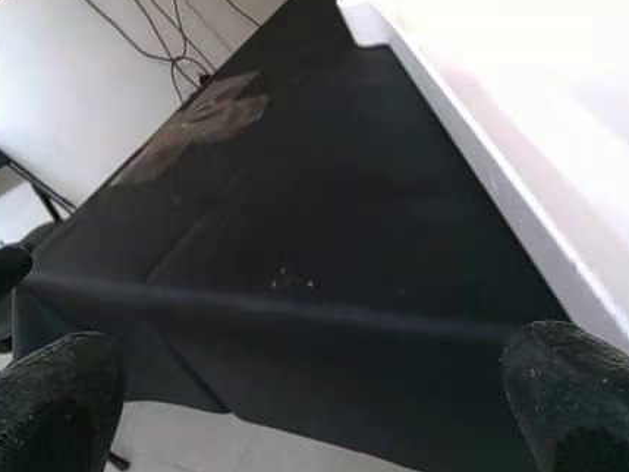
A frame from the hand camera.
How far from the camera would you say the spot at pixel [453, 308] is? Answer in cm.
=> Approximately 24.0 cm
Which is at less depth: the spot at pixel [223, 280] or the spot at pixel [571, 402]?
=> The spot at pixel [571, 402]
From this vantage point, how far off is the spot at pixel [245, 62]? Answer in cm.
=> Approximately 59.9 cm
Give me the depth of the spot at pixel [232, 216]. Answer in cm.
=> Approximately 37.3 cm
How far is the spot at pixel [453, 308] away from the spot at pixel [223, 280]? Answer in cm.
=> Approximately 13.6 cm
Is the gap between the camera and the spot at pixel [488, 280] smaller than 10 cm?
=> No
